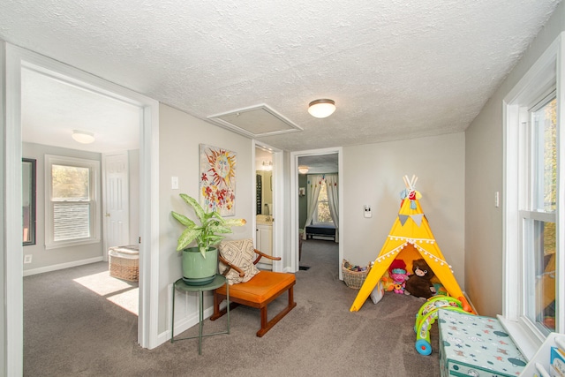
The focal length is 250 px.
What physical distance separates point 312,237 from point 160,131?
6.05 m

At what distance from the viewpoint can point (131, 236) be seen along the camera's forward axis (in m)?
4.67

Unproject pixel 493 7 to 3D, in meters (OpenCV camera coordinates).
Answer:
(0.94, -0.81, 1.11)

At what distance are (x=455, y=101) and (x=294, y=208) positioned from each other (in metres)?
2.91

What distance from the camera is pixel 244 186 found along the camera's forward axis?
3.32 m

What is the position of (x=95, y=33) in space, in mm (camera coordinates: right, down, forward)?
(-969, -806, 1282)

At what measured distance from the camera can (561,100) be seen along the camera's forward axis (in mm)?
1054

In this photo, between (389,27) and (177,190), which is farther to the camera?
(177,190)

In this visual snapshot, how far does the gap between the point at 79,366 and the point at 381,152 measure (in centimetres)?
408

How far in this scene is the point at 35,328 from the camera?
7.99ft

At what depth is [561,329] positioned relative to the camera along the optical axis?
104 centimetres

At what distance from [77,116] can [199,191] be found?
1.78 m

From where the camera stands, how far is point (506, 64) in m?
1.60

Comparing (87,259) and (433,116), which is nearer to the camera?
(433,116)

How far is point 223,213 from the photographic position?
9.67 ft

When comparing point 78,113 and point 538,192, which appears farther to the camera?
point 78,113

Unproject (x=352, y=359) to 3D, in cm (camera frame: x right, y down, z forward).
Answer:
(57, 139, 200)

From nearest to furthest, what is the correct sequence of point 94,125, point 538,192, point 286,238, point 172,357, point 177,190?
point 538,192, point 172,357, point 177,190, point 94,125, point 286,238

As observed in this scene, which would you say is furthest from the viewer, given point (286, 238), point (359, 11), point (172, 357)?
point (286, 238)

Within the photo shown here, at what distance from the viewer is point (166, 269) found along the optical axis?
2301 millimetres

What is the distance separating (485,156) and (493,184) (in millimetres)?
397

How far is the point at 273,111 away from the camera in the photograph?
2.42m

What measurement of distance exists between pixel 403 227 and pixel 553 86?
1.81 meters
